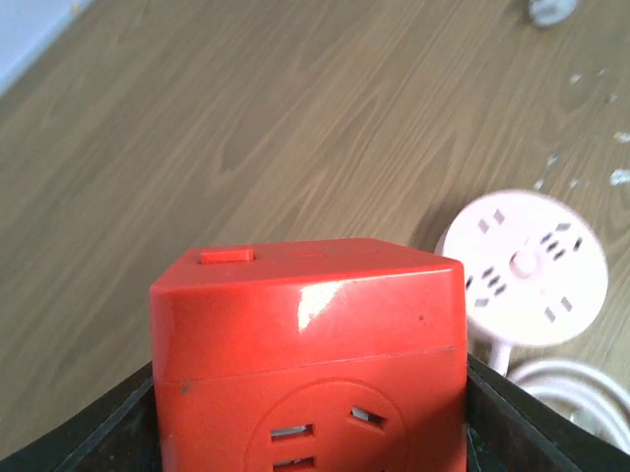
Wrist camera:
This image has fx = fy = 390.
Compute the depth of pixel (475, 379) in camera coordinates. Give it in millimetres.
73 mm

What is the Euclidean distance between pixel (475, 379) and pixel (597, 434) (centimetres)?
23.7 cm

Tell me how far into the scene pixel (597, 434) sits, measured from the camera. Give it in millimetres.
237 mm

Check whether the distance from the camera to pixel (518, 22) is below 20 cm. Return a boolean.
false

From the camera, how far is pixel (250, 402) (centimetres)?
6.4 cm

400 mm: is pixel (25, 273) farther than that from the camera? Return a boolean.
false

